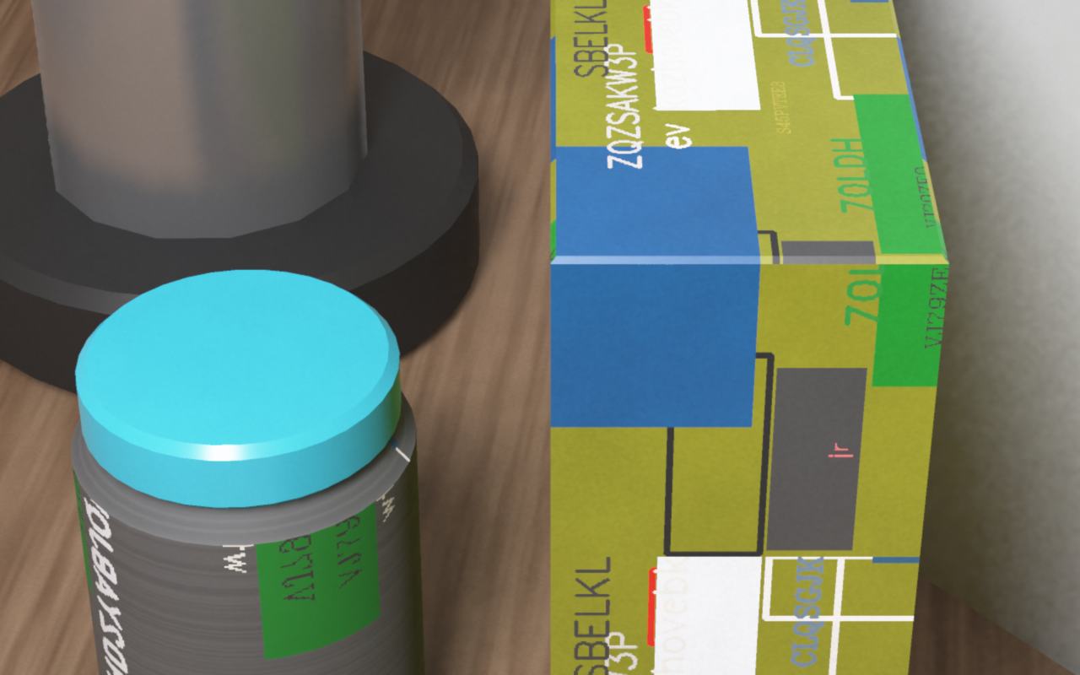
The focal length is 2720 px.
[request] Taking point (607, 17) as the reference, how far behind it is point (115, 174) in depth, in centimeters?
[reply] 26 centimeters
[request] Point (927, 401) — depth, in centimeters?
[reply] 39 centimeters
[request] Could you check if the jar near (248, 483) is closer to the camera than 100 centimeters?
[reply] yes
[request] Which is at a greater distance from the camera, point (75, 354) or point (705, 636)?
[reply] point (75, 354)
[request] Tell me the distance from the viewpoint to point (979, 564). [centimeters]
[reply] 62 centimeters
[request] Not the pixel distance, the real one: how far is the jar near (248, 483) from point (927, 401), in centimeters?
[reply] 16 centimeters
[request] Quick one: depth of point (196, 230), in centimeters?
[reply] 69 centimeters
[request] How much distance lies between point (75, 354) and point (607, 17), point to point, in centimeters?
[reply] 29 centimeters
